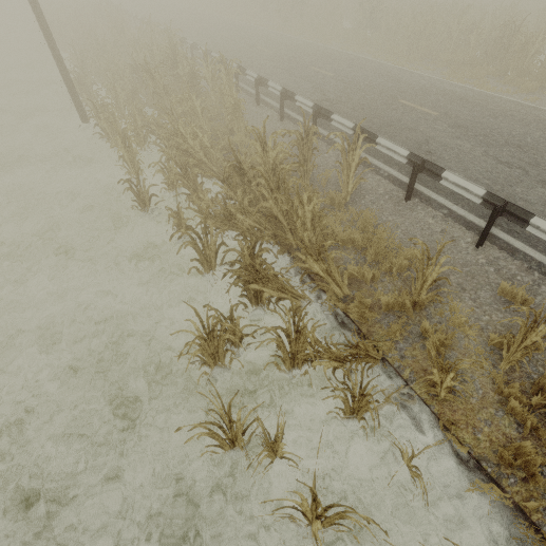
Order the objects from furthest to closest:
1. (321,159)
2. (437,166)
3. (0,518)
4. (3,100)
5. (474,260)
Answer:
(3,100) > (321,159) > (437,166) > (474,260) > (0,518)

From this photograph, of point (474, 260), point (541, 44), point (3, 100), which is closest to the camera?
point (474, 260)

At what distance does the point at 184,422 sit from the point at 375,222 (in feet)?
17.0

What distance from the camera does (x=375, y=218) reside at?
294 inches

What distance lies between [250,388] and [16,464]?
11.4 ft

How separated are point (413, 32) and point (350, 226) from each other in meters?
16.3

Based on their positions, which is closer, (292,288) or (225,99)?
(292,288)

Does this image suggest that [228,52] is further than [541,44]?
Yes

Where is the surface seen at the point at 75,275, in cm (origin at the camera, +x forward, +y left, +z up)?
(768, 445, -7)

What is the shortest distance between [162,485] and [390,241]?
535 centimetres

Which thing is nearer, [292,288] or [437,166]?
[292,288]

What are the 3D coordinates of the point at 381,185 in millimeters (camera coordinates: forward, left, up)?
(8457, -2695, 2136)

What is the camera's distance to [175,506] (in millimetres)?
4207

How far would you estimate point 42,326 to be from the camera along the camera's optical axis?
6579 millimetres

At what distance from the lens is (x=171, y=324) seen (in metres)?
6.48

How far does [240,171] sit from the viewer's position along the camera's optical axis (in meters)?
7.24

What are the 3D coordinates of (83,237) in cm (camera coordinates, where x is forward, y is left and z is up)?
(877, 482, 89)

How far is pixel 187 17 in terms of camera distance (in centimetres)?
3062

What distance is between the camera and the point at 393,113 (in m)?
11.4

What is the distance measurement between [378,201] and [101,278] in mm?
6528

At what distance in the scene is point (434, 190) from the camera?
7.88 m

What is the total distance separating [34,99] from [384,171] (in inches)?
704

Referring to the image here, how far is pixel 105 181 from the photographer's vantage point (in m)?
11.0
